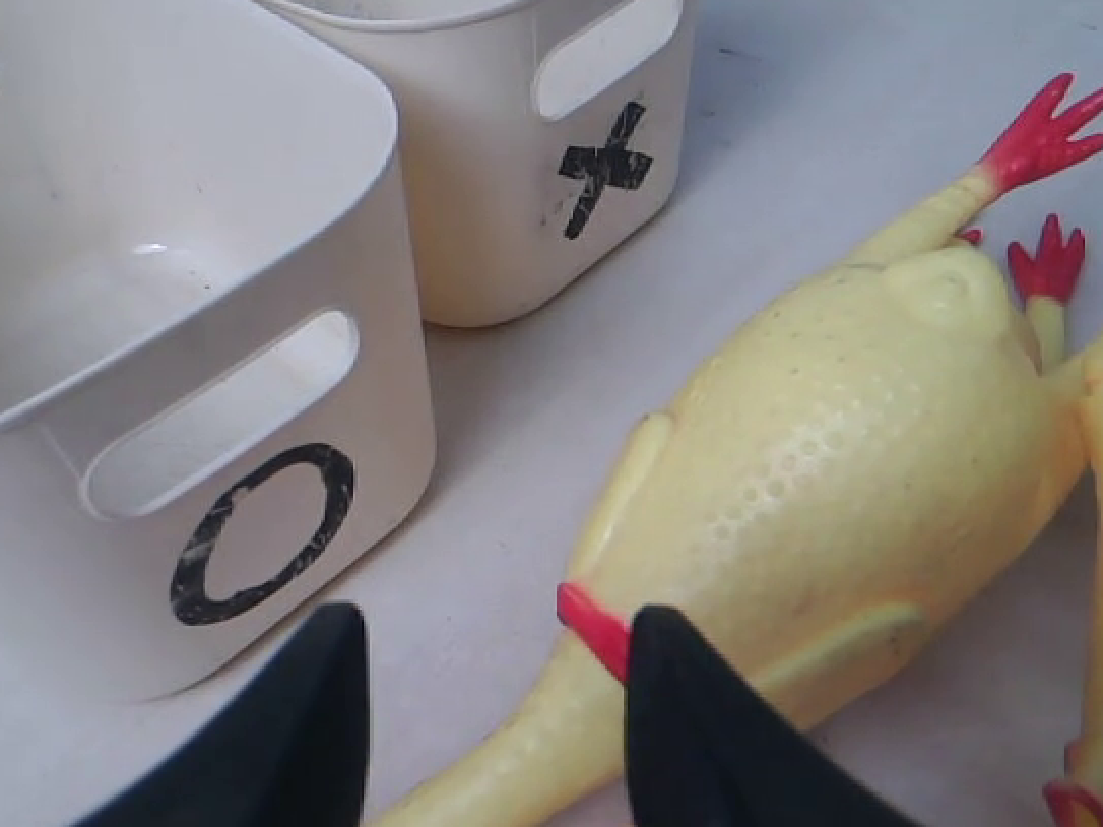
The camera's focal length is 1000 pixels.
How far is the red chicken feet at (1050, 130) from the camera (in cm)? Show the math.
Physical size: about 2.3 cm
Edges: (1025, 105), (1081, 161)
Size in the image = sqrt((1081 - 1025)^2 + (161 - 105)^2) = 79 px
Depth = focal length * physical size / size in the image = 1000 * 2.3 / 79 = 29.1 cm
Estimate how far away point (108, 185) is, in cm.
45.4
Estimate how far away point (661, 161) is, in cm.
42.8
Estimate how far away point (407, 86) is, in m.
0.322
